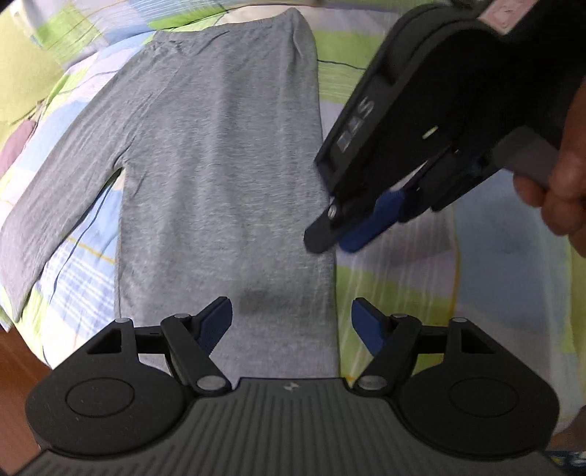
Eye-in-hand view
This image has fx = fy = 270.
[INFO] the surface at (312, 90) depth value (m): 0.214
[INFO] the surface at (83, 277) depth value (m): 0.195
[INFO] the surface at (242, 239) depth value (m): 0.185
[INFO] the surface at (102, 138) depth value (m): 0.241
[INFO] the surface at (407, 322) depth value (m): 0.093
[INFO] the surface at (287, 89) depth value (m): 0.216
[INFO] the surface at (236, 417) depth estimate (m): 0.048
